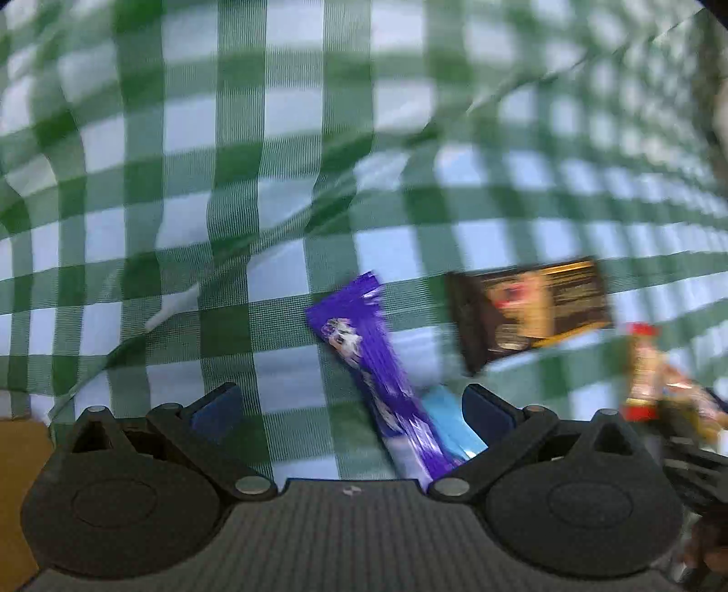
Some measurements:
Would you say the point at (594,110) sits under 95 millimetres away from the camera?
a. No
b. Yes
a
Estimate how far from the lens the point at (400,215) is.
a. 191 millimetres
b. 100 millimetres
a
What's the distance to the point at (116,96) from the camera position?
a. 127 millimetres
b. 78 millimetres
a
